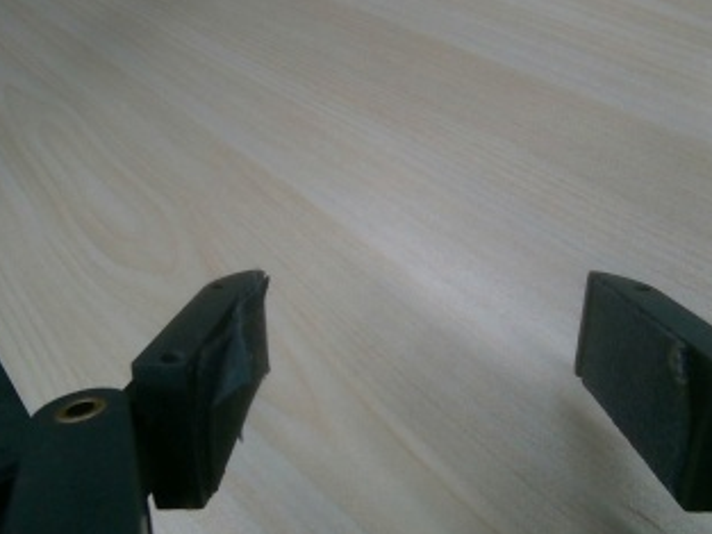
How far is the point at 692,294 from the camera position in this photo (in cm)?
12.1

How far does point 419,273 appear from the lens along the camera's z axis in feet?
0.477

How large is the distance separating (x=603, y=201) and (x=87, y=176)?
0.647 ft

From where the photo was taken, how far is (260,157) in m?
0.186

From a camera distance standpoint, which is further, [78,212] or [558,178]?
[78,212]

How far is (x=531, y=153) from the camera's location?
153 mm

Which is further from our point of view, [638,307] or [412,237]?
[412,237]

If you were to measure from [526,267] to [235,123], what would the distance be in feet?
0.417

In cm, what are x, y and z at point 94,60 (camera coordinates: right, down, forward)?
(-13.0, -10.4, 25.1)

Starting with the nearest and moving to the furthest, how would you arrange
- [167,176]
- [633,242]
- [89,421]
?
[89,421] → [633,242] → [167,176]

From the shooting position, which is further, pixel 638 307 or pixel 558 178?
pixel 558 178

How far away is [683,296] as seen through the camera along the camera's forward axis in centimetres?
12.1

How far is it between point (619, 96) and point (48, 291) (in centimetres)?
20.9

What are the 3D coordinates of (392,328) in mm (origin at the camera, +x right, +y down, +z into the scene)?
(10, 17, 140)

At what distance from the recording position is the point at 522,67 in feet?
0.555

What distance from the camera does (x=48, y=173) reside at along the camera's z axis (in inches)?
8.60

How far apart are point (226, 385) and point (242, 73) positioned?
16.8 centimetres

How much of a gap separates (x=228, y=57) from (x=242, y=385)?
178 millimetres

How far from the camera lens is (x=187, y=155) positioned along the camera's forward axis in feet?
0.650

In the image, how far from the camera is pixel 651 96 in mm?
149

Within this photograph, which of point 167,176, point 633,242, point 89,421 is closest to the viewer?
point 89,421

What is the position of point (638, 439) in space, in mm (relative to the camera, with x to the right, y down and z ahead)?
(47, 29, 80)
